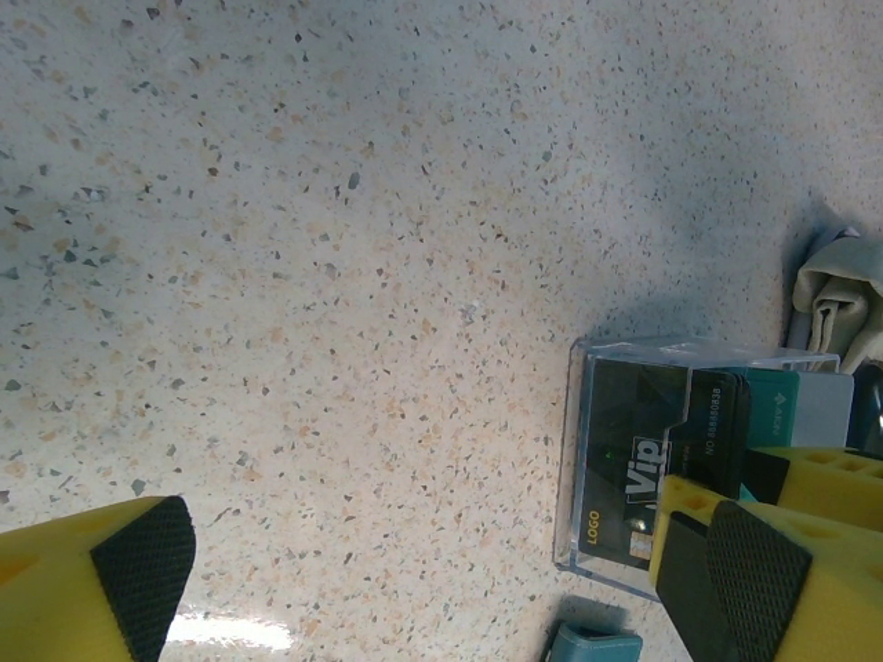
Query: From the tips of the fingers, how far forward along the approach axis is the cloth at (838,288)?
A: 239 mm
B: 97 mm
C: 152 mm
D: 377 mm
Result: A
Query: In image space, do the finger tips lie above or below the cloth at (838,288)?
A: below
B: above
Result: A
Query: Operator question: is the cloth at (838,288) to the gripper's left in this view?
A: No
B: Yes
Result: A
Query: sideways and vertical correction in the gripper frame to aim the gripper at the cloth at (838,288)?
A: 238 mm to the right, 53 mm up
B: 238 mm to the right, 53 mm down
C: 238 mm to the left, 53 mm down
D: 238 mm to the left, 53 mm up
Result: B
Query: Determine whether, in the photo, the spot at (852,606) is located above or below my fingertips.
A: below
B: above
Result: A
